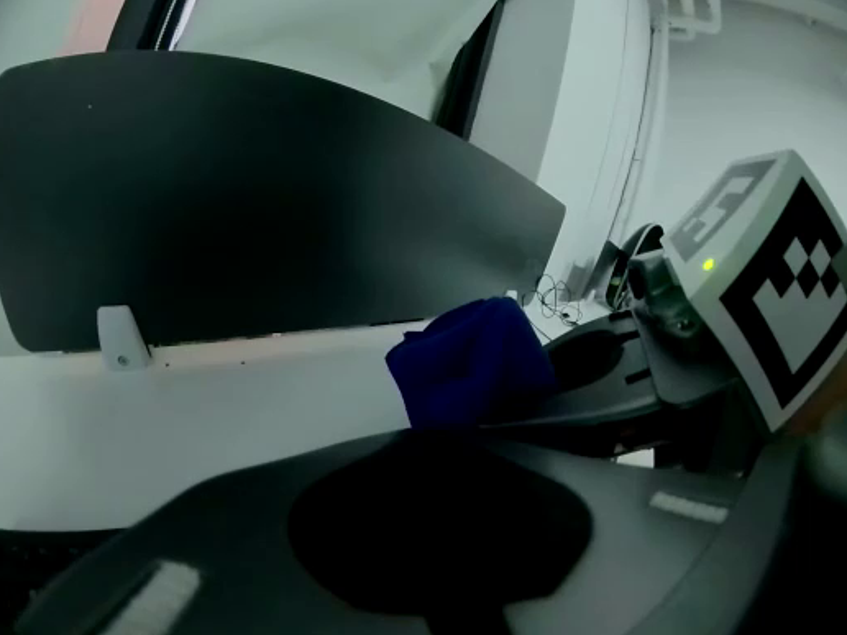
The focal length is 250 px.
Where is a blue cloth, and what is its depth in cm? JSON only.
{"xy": [478, 363], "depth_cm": 11.6}
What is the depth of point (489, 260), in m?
0.389
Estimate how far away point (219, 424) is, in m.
0.140
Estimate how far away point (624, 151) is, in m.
0.899
